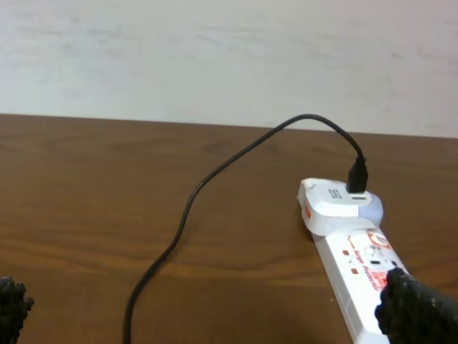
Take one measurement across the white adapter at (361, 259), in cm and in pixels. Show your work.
Actual span ~ 6.3 cm
Endpoints: (327, 273), (391, 247)
Apparent span = sqrt((391 - 327)**2 + (273 - 247)**2) = 69 px
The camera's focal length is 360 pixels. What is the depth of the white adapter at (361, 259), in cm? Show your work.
Depth = focal length * actual span / apparent span = 360 * 6.3 / 69 = 32.9 cm
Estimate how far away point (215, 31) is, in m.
0.549
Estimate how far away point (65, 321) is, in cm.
27.7
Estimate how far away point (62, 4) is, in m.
0.535
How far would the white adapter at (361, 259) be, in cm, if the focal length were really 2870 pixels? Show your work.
Depth = focal length * actual span / apparent span = 2870 * 6.3 / 69 = 262.0 cm
